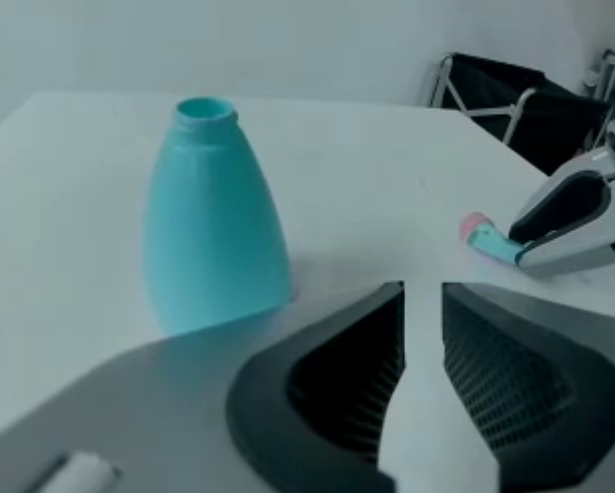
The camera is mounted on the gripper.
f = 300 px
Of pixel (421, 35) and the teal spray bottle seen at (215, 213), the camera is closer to the teal spray bottle seen at (215, 213).
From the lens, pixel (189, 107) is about 13.0 centimetres away.
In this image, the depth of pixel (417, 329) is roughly 22.1 centimetres.
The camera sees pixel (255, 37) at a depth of 97.9 centimetres.
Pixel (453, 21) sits 97.3 centimetres from the camera.
